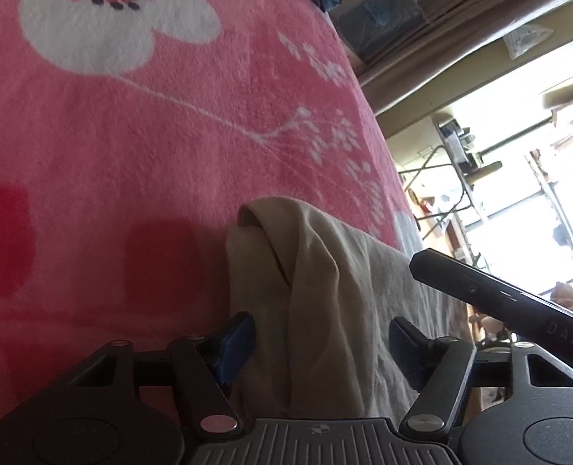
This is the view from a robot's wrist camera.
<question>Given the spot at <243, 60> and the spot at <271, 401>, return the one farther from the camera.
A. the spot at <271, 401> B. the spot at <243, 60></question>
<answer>B</answer>
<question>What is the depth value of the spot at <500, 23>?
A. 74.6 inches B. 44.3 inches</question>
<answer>B</answer>
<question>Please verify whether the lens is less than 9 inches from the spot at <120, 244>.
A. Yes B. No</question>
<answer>A</answer>
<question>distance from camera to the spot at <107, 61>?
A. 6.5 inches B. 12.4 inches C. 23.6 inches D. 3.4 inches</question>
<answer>A</answer>
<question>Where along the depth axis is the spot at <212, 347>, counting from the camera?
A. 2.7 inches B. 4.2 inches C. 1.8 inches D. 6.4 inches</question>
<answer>B</answer>
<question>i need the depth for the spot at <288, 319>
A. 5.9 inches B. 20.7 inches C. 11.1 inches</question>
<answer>A</answer>
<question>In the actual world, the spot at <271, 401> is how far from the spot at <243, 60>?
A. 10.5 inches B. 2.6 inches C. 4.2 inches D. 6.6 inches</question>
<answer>A</answer>
